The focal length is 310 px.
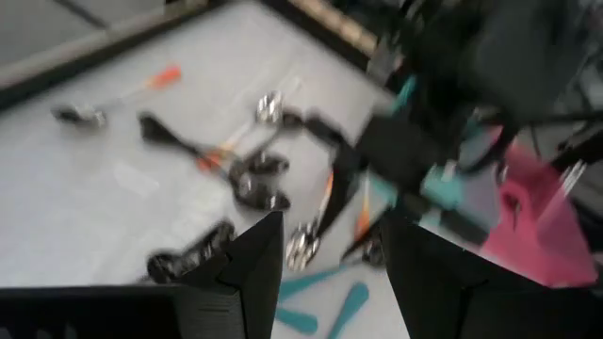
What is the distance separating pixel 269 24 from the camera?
58.4cm

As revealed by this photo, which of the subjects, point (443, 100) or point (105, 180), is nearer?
point (443, 100)

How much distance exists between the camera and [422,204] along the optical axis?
0.251 m

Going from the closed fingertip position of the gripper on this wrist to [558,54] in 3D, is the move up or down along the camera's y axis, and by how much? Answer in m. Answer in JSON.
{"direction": "up", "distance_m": 0.086}

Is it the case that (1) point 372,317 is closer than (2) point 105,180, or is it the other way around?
(2) point 105,180

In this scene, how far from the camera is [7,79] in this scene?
0.978 ft

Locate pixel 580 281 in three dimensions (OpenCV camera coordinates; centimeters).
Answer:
(42.1, 16.6, 46.1)

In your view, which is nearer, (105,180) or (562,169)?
(105,180)

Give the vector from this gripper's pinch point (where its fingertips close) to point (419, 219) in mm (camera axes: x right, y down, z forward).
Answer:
(83, 20, 138)

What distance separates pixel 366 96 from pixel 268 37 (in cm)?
21.5

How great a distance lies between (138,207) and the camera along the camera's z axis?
0.296 metres

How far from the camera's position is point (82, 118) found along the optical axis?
1.033ft

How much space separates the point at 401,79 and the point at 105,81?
0.522 metres

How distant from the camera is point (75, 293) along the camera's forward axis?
3.5 centimetres

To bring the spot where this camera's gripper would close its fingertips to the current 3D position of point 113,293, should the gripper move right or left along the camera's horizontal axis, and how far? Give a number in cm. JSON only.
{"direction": "left", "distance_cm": 3.2}

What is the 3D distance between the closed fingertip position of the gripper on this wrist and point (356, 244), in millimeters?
259

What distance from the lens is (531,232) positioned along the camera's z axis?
1.869 feet

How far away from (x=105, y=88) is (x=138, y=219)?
0.173 m

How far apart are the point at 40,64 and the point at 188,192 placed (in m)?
0.208

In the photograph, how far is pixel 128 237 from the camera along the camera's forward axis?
0.914 feet

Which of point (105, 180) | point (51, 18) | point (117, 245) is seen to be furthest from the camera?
point (51, 18)

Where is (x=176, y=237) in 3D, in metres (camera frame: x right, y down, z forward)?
(-0.125, 0.064, 0.297)

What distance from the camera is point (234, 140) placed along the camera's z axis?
0.391m

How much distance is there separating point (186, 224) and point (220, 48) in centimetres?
30.4

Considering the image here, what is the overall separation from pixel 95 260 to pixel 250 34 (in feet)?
1.421

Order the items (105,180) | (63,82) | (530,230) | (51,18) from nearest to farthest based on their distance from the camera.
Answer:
(105,180)
(63,82)
(530,230)
(51,18)

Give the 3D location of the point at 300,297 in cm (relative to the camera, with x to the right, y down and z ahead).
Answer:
(-0.5, 12.9, 31.5)
